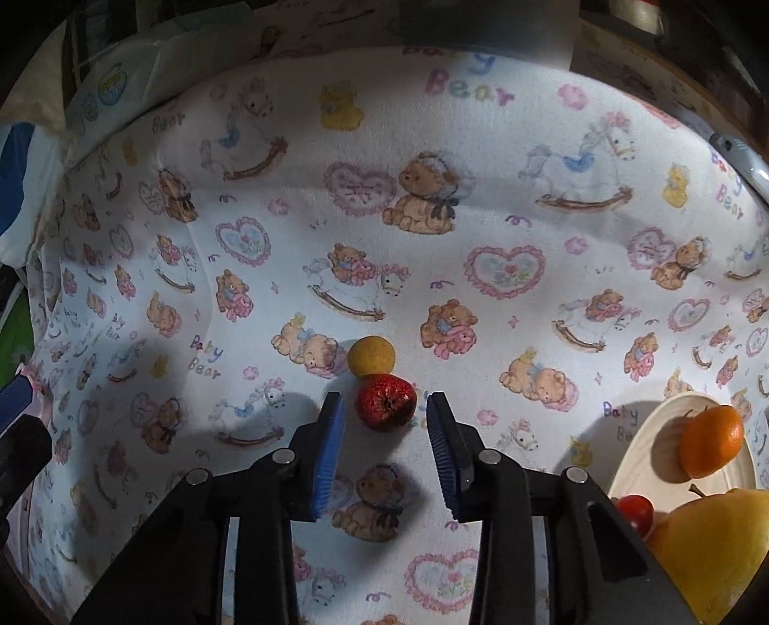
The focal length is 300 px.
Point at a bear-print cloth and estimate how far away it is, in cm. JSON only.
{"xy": [524, 263], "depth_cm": 11.6}
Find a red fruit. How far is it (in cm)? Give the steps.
Location: (385, 402)
Edges: (359, 390), (411, 416)
Size in pixels = √((411 - 359)² + (416 - 390)²) = 58 px
Real size ≈ 2.6 cm
Distance = focal length · real size / size in pixels = 300 · 2.6 / 58 = 13.4 cm
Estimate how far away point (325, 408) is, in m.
0.107
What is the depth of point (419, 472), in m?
0.122
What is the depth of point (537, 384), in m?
0.144
